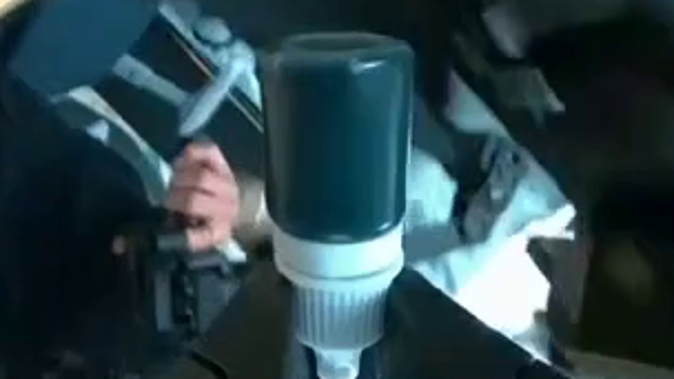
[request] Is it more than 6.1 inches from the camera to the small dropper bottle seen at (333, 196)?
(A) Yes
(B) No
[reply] B
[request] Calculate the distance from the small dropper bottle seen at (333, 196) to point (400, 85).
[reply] 0.6 inches.
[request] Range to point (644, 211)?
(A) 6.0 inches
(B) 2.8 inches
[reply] A
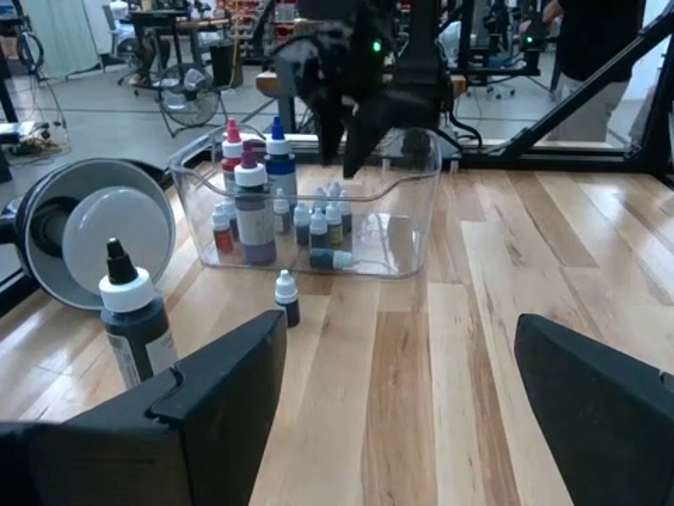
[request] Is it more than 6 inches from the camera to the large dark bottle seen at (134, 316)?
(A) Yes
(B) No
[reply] A
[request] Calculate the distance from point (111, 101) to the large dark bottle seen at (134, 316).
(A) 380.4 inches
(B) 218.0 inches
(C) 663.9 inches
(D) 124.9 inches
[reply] B
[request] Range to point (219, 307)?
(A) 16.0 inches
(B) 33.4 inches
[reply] A
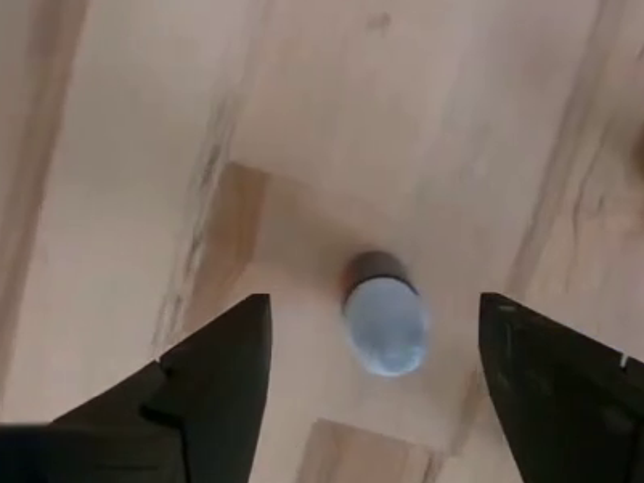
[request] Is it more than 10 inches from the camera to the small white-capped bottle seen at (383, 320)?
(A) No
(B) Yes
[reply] A
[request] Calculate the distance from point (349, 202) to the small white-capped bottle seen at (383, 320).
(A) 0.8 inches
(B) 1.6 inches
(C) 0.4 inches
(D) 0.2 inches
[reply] B
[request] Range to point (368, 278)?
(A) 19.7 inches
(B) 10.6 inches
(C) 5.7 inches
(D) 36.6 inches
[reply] C
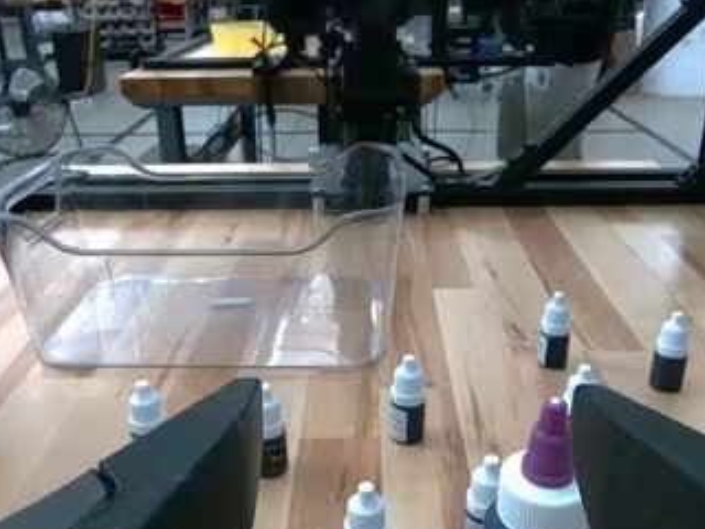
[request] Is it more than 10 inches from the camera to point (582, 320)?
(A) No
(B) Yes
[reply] B
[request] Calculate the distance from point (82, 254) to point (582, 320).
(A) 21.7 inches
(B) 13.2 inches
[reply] B
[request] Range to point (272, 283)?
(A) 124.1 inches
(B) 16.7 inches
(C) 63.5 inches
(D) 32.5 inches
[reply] B
